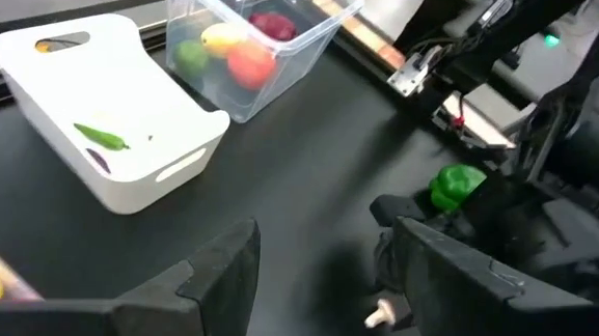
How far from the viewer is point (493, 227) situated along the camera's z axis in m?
0.28

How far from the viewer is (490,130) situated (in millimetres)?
731

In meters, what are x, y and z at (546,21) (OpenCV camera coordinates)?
(0.324, -0.193, 0.441)

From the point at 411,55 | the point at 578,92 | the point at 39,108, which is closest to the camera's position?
the point at 578,92

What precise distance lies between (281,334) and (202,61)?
0.33 metres

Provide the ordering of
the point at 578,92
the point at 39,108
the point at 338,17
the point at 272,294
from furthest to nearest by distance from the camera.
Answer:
the point at 338,17 → the point at 272,294 → the point at 39,108 → the point at 578,92

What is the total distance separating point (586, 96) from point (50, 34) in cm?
48.0

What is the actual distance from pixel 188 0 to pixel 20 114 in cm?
22.0

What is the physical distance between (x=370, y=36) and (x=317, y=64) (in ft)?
0.76

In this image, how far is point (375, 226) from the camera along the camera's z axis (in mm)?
465

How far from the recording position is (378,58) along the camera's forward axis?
71.7 cm

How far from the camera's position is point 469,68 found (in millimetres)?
558

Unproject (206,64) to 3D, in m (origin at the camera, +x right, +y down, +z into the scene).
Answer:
(-0.119, -0.131, 0.428)

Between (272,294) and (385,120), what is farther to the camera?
(385,120)

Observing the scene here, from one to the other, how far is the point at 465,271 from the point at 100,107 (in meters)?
0.42

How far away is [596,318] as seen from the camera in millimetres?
42

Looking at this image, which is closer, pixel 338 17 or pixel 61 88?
pixel 61 88

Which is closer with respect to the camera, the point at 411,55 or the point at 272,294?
the point at 272,294

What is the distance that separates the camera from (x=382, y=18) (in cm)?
281.8

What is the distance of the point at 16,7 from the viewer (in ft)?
5.07

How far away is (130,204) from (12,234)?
98 mm

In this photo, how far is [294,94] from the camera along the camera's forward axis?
55.8 centimetres

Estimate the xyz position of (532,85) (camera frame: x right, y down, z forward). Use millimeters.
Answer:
(602, -214, 868)
